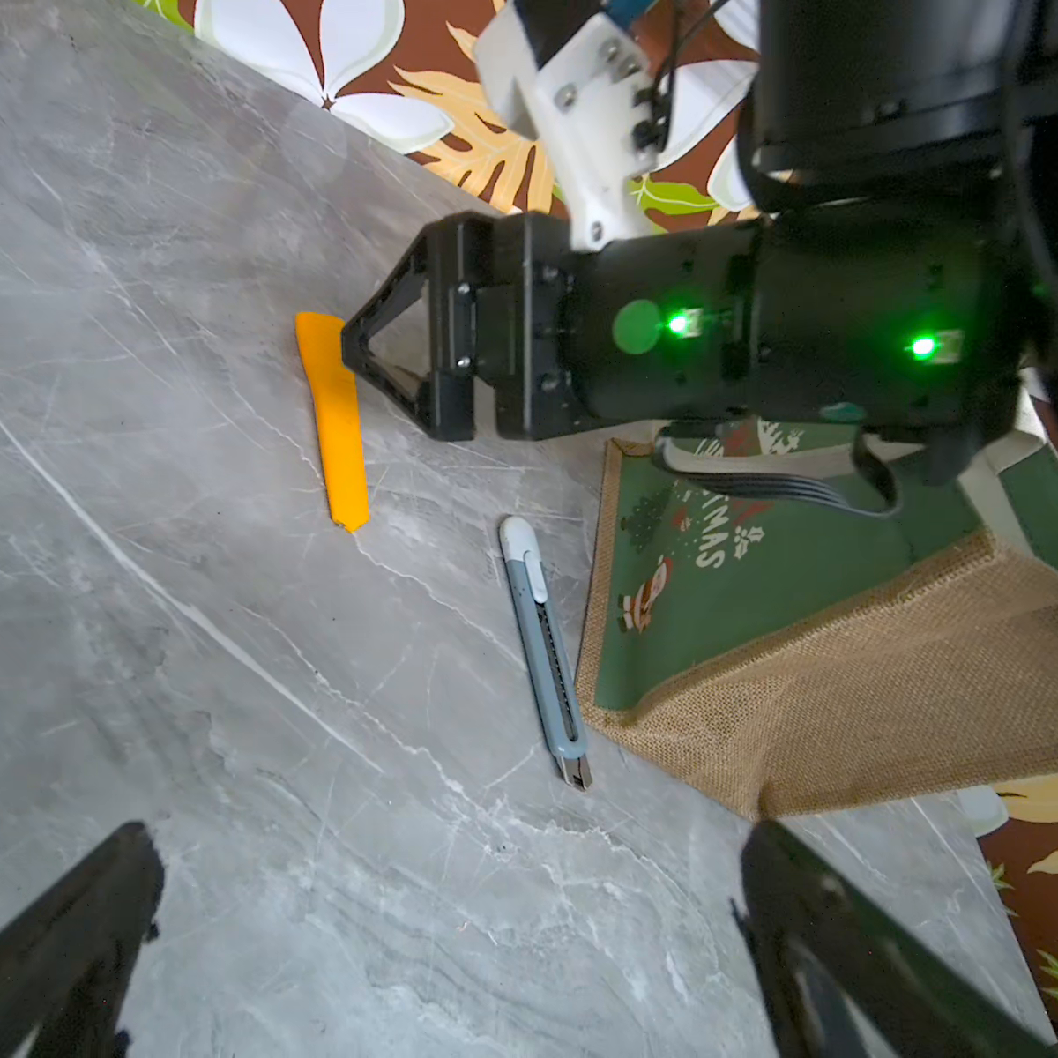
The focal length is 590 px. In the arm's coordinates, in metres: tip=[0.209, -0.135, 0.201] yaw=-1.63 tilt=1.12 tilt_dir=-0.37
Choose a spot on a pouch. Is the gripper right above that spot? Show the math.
Pouch: at (748, 622)
Spot straight below the gripper: (187, 898)
Error right in the picture: about 0.225 m
Error up in the picture: about 0.113 m
Picture right, in the arm's axes = (cos(yaw), sin(yaw)) = (cos(-1.63), sin(-1.63)) = (-0.059, -0.998)
Picture up, in the arm's axes = (-sin(yaw), cos(yaw)) = (0.998, -0.059)
Move = error right * picture right + error up * picture up = 0.225 * (-0.059, -0.998) + 0.113 * (0.998, -0.059) = (0.099, -0.231) m
Goal = tip + move = (0.209, -0.135) + (0.099, -0.231) = (0.308, -0.366) m
Distance to move = sqrt(0.099^2 + (-0.231)^2) = 0.251 m
Lined up (within 0.02 m)? 0.251 >= 0.02, so no
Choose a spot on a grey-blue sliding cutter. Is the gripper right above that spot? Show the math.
Grey-blue sliding cutter: at (548, 651)
Spot straight below the gripper: (187, 898)
Error right in the picture: about 0.187 m
Error up in the picture: about 0.128 m
Picture right, in the arm's axes = (cos(yaw), sin(yaw)) = (cos(-1.63), sin(-1.63)) = (-0.059, -0.998)
Picture up, in the arm's axes = (-sin(yaw), cos(yaw)) = (0.998, -0.059)
Move = error right * picture right + error up * picture up = 0.187 * (-0.059, -0.998) + 0.128 * (0.998, -0.059) = (0.117, -0.194) m
Goal = tip + move = (0.209, -0.135) + (0.117, -0.194) = (0.326, -0.329) m
Distance to move = sqrt(0.117^2 + (-0.194)^2) = 0.227 m
Lined up (within 0.02 m)? 0.227 >= 0.02, so no
